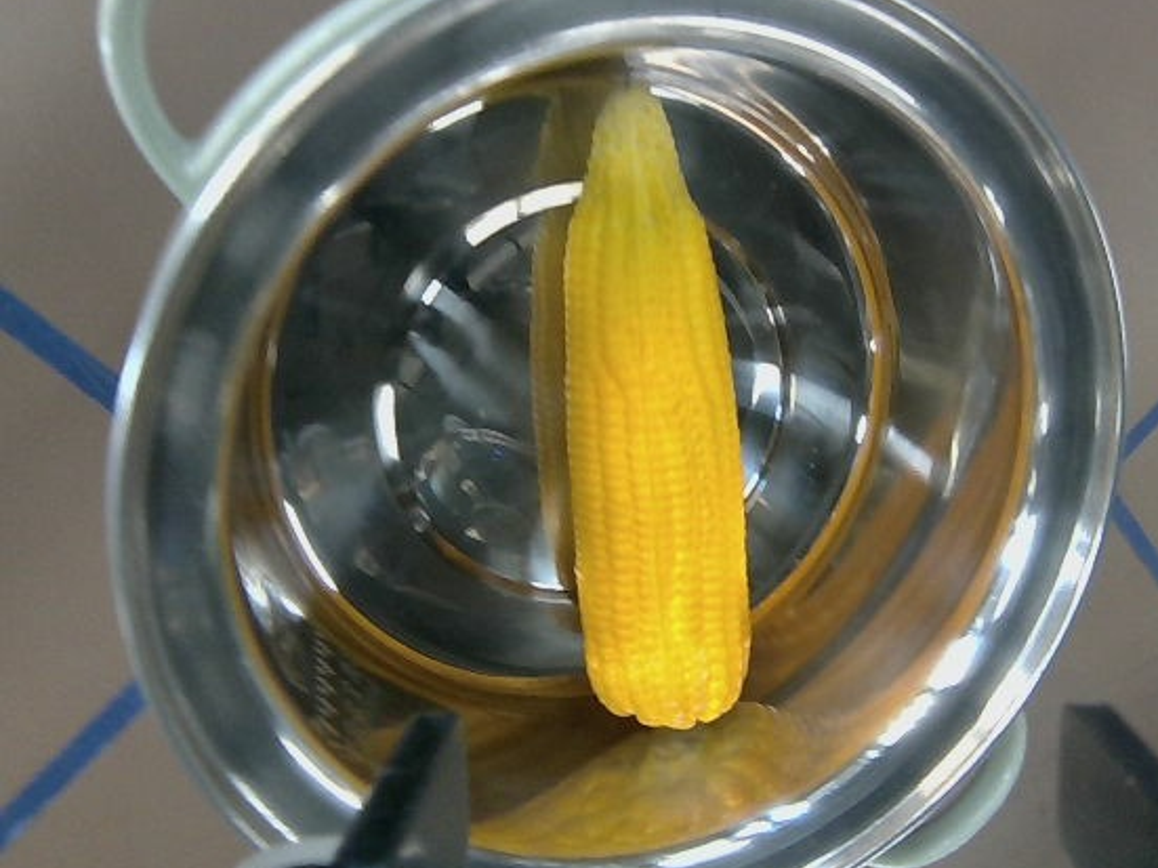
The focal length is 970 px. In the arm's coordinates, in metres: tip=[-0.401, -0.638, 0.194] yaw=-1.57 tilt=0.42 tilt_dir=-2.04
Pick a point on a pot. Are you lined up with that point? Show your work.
Pot: pixel (333, 562)
Where the gripper would land: (568, 483)
Error right in the image ≈ -0.062 m
Error up in the image ≈ -0.023 m
Image right, in the arm's axes = (cos(yaw), sin(yaw)) = (cos(-1.57), sin(-1.57)) = (0.001, -1.000)
Image up, in the arm's axes = (-sin(yaw), cos(yaw)) = (1.000, 0.001)
Move = error right · image right + error up · image up = -0.062 · (0.001, -1.000) + (-0.023) · (1.000, 0.001) = (-0.023, 0.062) m
Goal = tip + move = (-0.401, -0.638) + (-0.023, 0.062) = (-0.424, -0.576) m
Length of the move = √((-0.023)² + 0.062²) = 0.066 m
Lined up (within 0.02 m)? 0.066 ≥ 0.02, so no
